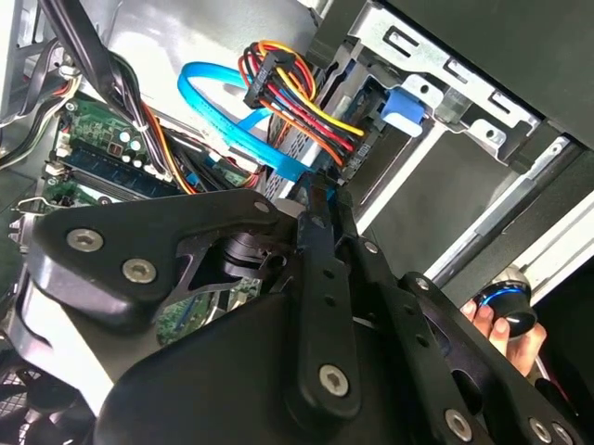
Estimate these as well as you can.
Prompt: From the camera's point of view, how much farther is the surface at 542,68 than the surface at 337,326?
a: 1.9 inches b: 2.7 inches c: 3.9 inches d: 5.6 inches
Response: a

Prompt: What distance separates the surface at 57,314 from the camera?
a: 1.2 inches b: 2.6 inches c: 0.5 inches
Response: b

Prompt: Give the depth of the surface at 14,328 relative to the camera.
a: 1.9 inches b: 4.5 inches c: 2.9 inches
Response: c

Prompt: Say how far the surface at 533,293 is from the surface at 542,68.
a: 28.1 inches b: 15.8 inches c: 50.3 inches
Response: b

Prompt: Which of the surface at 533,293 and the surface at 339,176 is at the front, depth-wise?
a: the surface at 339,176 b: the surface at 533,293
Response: a

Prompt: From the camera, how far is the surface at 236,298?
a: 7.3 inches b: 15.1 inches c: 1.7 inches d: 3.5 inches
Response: b

